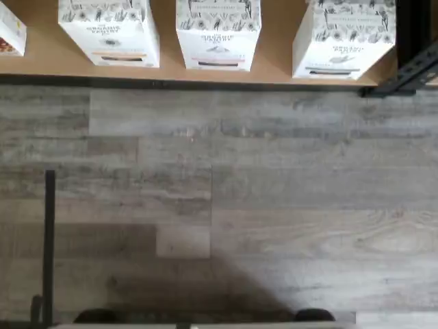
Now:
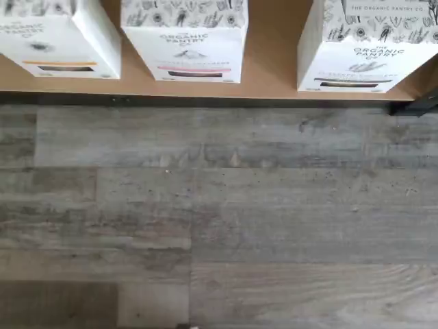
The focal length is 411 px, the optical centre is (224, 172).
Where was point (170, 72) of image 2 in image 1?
[199, 62]
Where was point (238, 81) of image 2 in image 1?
[248, 70]
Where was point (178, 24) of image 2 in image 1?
[215, 28]
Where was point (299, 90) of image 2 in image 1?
[293, 77]
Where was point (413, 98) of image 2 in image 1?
[376, 83]
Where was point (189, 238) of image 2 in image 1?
[210, 191]
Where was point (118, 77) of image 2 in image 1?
[158, 66]
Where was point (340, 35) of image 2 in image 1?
[323, 37]
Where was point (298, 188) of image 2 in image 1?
[292, 153]
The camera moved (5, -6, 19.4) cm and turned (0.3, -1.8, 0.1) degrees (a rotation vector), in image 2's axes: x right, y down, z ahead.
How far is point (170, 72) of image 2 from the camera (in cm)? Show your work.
In image 1: (199, 62)
Lens distortion: small
With the camera's turn undone = (199, 62) rotated by (-0.3, 1.8, -0.1) degrees = (212, 64)
Parallax in x = 212 - 170 = 42 px
Pixels from centre = 212 - 224 = -12 px
Depth = (focal length * move right - pixels from centre * move ahead) / parallax = (411 * 5 - (-12) * 19.4) / 42 = (2055 - (-232.8)) / 42 = 2287.8 / 42 = 54.5 cm
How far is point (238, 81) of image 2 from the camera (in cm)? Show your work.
In image 1: (248, 70)
Lens distortion: small
With the camera's turn undone = (248, 70) rotated by (-0.3, 1.8, -0.1) degrees = (261, 72)
Parallax in x = 261 - 238 = 23 px
Pixels from centre = 261 - 224 = 37 px
Depth = (focal length * move right - pixels from centre * move ahead) / parallax = (411 * 5 - 37 * 19.4) / 23 = (2055 - 717.8) / 23 = 1337.2 / 23 = 58.1 cm
